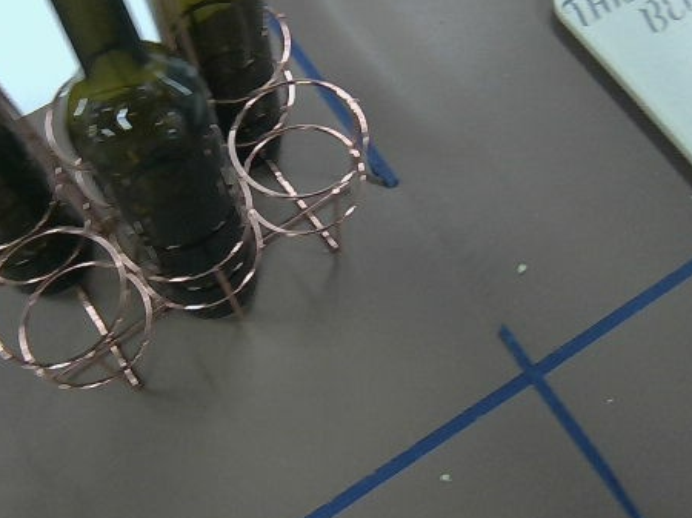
Length of the straight line joining point (288, 122) and point (512, 405)?
A. 87.8 cm
B. 28.0 cm
C. 155.6 cm
D. 49.5 cm
B. 28.0 cm

Point (512, 405) or point (165, 66): which one is farther away from the camera?
A. point (165, 66)
B. point (512, 405)
B. point (512, 405)

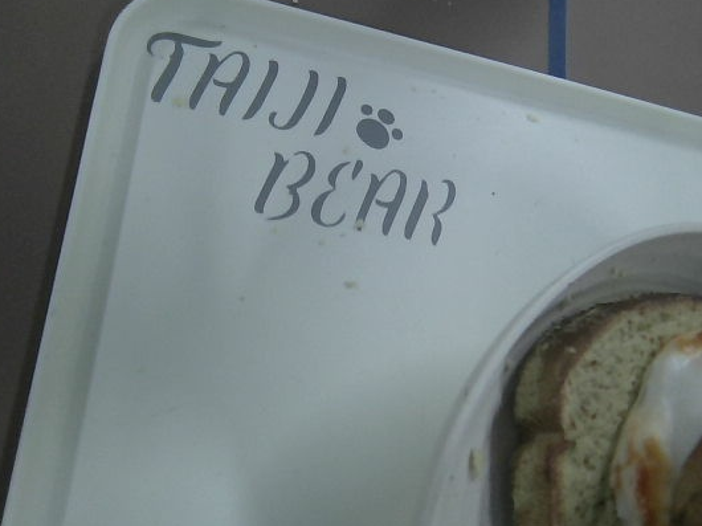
Length of the straight line joining point (174, 49) and point (184, 476)?
A. 16.2 cm
B. 46.4 cm
C. 9.6 cm
D. 27.4 cm
A. 16.2 cm

Point (102, 187) or point (612, 69): which one is farther away from the camera?
A. point (102, 187)
B. point (612, 69)
B. point (612, 69)

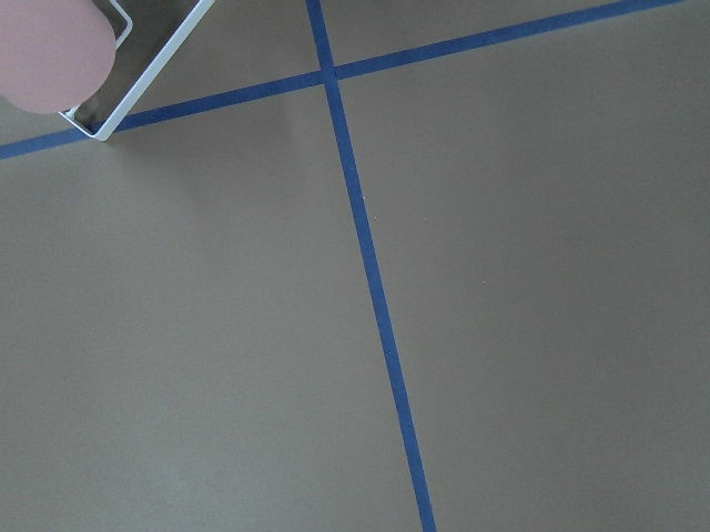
Length of the straight line joining point (281, 186) and point (260, 507)?
A. 41.8 cm
B. 24.0 cm
C. 13.8 cm
D. 72.9 cm
B. 24.0 cm

